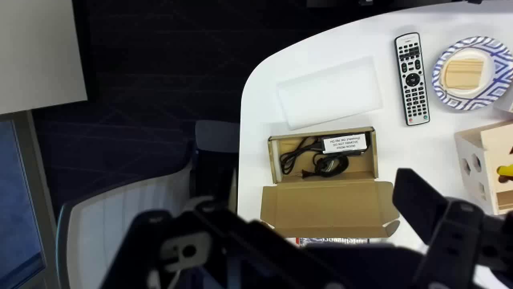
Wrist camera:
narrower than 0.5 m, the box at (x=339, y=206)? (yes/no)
Yes.

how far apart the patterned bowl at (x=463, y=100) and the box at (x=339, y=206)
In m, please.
0.363 m.

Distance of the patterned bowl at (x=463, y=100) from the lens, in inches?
25.9 in.

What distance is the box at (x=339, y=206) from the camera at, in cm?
67.9 cm.

